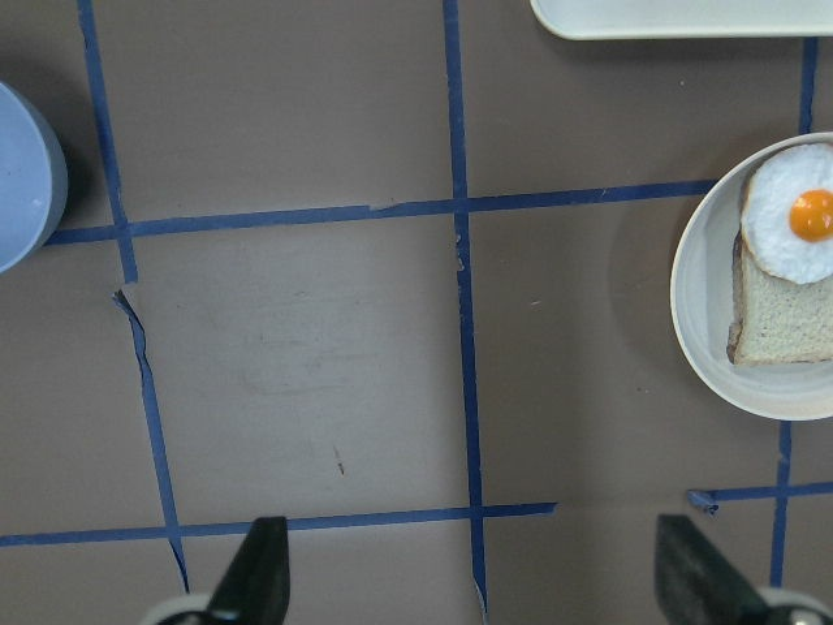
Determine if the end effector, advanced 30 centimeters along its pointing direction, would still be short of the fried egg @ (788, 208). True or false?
false
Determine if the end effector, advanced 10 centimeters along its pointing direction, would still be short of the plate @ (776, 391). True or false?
true
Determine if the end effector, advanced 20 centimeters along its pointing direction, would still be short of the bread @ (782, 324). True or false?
true
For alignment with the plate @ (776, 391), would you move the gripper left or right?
right
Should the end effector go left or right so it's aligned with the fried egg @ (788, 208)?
right
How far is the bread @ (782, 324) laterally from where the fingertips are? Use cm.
right 24 centimeters
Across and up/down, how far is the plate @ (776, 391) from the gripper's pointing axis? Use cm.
right 25 centimeters, down 3 centimeters
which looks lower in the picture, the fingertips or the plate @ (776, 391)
the fingertips
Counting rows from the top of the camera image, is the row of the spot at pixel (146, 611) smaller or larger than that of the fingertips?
larger
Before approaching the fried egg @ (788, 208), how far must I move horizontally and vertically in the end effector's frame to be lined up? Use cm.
right 23 centimeters, up 10 centimeters
